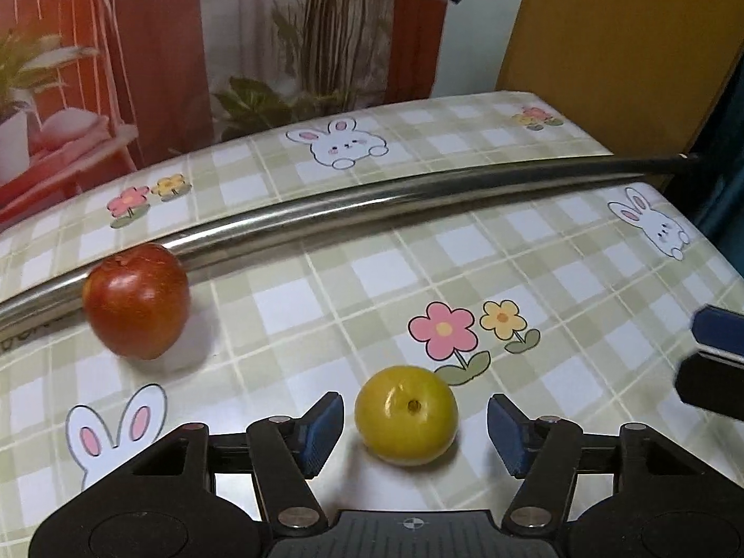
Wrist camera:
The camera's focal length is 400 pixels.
Operator: Which side of the yellow fruit at [405, 409], left or right in the camera view, faces away from the dark red apple?
Robot: Right.
Operator: Viewing this photo the right way up, on which side of the dark red apple does the yellow fruit at [405, 409] appear: left or right?
Robot: Right.
